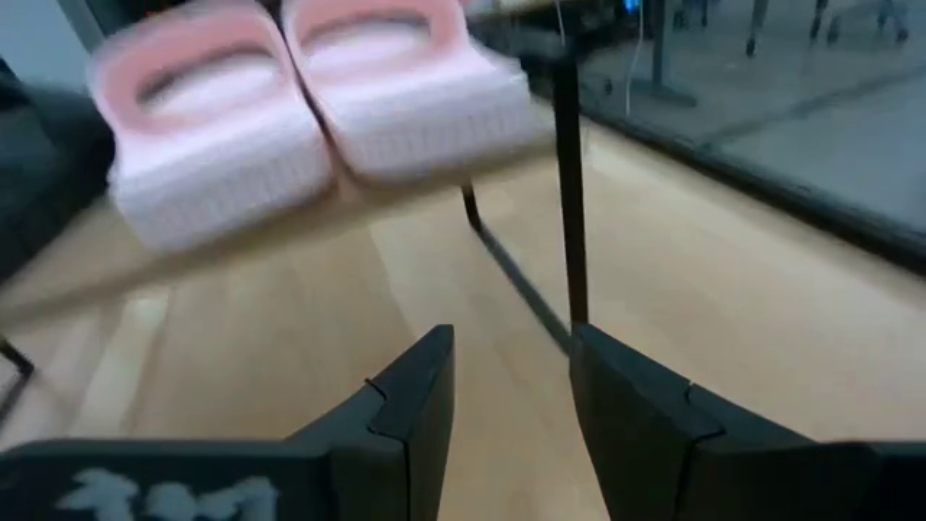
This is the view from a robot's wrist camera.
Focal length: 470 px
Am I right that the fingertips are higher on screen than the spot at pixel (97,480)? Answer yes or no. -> yes
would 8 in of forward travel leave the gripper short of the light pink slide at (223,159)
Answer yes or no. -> no
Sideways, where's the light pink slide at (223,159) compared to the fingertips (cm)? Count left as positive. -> 10.6
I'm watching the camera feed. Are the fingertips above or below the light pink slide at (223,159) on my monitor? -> below
